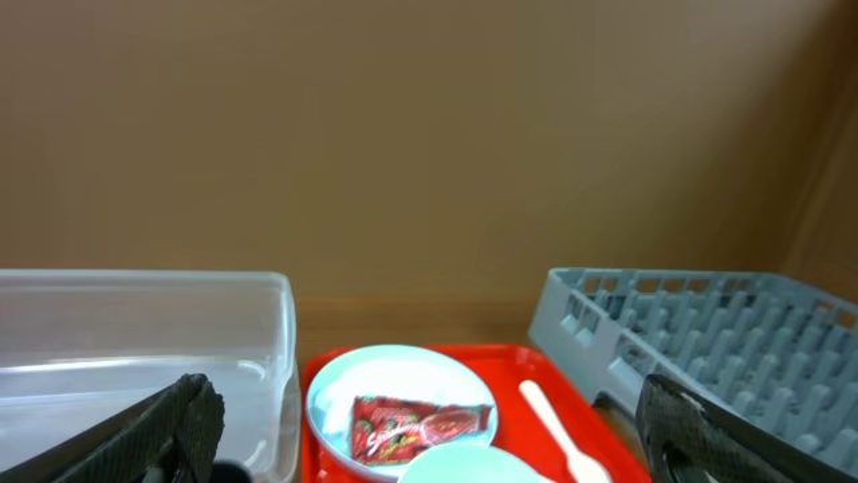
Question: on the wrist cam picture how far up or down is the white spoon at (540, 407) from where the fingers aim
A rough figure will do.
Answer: 30cm down

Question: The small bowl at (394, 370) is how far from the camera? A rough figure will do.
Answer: Roughly 49cm

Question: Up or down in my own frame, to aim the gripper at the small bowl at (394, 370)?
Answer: Down

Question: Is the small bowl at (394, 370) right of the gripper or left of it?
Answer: Left

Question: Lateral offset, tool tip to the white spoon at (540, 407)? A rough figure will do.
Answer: 12cm to the right

